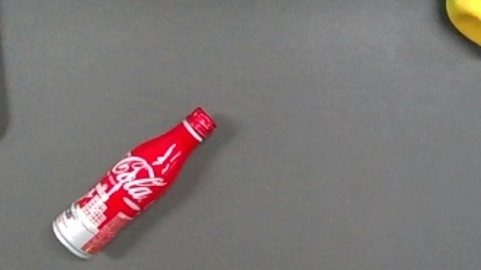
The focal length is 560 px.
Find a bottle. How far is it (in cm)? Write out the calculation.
Pixel: (134, 183)
Edge pixels: (64, 247), (209, 116)
Size in the image = √((209 - 64)² + (247 - 116)²) = 195 px
True size ≈ 18.8 cm
Distance = focal length × true size / size in the image = 560 × 18.8 / 195 = 54.0 cm
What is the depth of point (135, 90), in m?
0.57
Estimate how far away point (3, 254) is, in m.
0.59
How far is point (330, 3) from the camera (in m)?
0.56
